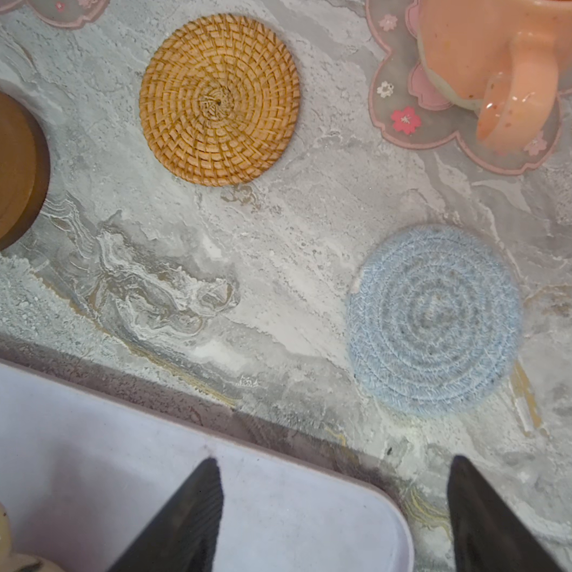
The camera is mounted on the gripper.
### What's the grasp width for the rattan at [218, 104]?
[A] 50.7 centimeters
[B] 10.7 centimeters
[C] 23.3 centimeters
B

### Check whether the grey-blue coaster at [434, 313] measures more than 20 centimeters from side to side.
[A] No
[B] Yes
A

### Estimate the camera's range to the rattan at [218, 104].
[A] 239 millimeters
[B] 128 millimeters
A

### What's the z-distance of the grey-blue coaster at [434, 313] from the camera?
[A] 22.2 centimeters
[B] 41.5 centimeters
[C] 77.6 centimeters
A

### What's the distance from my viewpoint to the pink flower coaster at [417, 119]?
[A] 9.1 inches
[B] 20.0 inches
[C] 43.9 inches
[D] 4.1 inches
A

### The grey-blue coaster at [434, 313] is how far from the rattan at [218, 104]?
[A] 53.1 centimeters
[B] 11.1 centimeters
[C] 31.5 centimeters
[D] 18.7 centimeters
D

